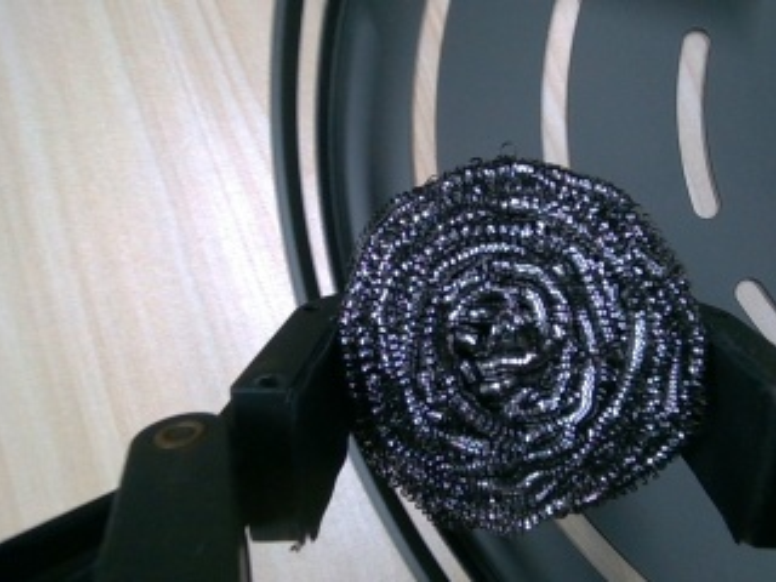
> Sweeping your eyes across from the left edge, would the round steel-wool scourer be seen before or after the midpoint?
after
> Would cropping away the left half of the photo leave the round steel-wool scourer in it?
yes
